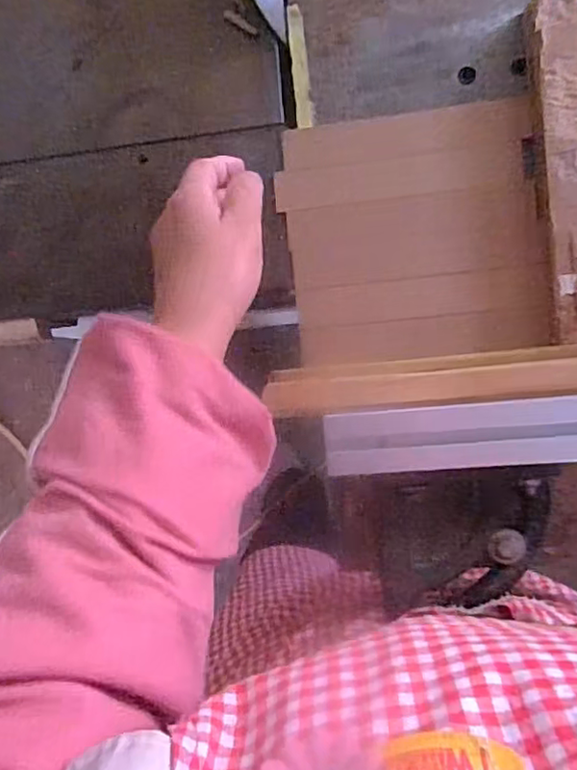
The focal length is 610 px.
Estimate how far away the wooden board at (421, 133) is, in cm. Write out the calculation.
Edge pixels: (283, 152), (531, 115)
Real span: about 17.0 cm
Apparent span = sqrt((531 - 283)^2 + (152 - 115)^2) = 251 px
Depth = focal length * real span / apparent span = 610 * 17.0 / 251 = 41.3 cm
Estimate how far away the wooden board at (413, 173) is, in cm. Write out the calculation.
Edge pixels: (275, 193), (523, 159)
Real span: about 16.9 cm
Apparent span = sqrt((523 - 275)^2 + (193 - 159)^2) = 250 px
Depth = focal length * real span / apparent span = 610 * 16.9 / 250 = 41.2 cm
